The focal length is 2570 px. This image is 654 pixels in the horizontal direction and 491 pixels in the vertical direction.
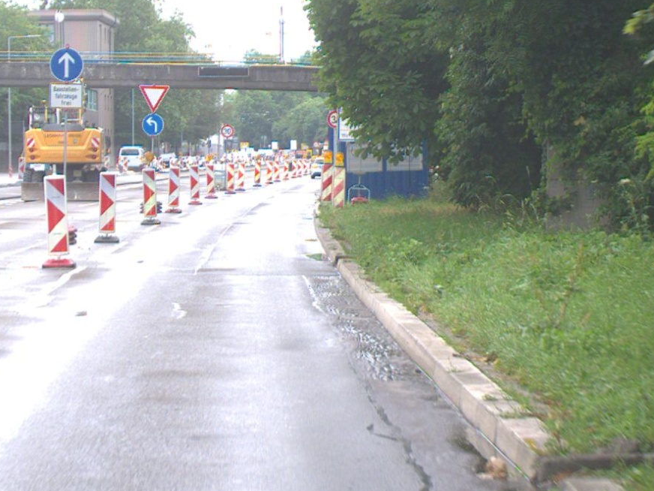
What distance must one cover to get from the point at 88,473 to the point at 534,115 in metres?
29.8

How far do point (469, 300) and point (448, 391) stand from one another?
5952 mm

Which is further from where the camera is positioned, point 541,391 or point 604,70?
point 604,70

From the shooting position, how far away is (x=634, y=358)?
15870mm

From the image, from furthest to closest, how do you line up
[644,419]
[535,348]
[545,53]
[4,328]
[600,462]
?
[545,53] → [4,328] → [535,348] → [644,419] → [600,462]

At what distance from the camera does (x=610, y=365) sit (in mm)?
15313

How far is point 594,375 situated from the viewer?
14.8m

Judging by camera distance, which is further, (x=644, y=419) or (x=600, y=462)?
(x=644, y=419)

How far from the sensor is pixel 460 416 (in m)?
15.2

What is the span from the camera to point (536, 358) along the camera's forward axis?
54.1 feet

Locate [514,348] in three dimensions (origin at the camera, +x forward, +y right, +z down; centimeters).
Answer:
(1772, 128, 70)

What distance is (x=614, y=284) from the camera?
68.7ft

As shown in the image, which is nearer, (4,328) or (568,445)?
(568,445)

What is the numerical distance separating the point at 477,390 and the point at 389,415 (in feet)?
3.72

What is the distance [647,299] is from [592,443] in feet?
23.6

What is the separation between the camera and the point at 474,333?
19.9 meters

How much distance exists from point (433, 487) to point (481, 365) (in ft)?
17.3

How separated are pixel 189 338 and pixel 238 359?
2.19 meters

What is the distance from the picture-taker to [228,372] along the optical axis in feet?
59.5

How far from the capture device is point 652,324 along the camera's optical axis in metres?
17.7

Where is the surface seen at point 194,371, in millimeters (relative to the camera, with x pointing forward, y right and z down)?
(18078, -934, 879)

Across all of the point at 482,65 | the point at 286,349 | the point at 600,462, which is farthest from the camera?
the point at 482,65

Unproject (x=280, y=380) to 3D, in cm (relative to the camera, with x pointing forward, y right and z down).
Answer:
(1789, -33, 93)
